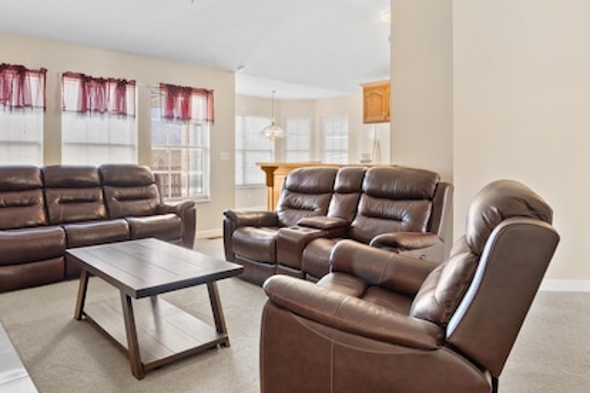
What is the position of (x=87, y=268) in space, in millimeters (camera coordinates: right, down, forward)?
(-1333, 453, 2744)

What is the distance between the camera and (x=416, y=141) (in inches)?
160

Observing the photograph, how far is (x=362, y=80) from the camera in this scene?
7907 millimetres

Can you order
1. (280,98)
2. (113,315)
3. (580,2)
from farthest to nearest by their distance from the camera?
(280,98), (580,2), (113,315)

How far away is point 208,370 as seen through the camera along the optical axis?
239 cm

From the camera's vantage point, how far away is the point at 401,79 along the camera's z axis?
4113mm

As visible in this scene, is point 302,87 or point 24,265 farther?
point 302,87

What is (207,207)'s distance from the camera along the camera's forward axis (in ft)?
21.2

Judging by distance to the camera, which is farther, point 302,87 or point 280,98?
point 280,98

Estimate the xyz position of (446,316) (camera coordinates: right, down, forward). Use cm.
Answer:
(52, 41, 156)

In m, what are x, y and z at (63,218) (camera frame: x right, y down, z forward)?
(-2.44, 0.22, 4.43)

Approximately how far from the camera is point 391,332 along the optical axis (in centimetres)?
153

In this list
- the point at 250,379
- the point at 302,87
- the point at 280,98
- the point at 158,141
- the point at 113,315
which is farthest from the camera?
the point at 280,98

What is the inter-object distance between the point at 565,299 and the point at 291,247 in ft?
7.43

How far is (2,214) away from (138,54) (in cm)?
263

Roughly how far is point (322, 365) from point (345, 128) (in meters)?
8.37

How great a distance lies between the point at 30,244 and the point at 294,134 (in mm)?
7041

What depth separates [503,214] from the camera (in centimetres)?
154

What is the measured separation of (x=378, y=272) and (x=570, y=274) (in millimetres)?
2419

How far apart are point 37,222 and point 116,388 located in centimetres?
272

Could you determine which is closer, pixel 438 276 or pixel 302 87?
pixel 438 276

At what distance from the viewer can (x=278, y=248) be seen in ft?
12.0

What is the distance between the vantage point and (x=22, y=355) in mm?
2517
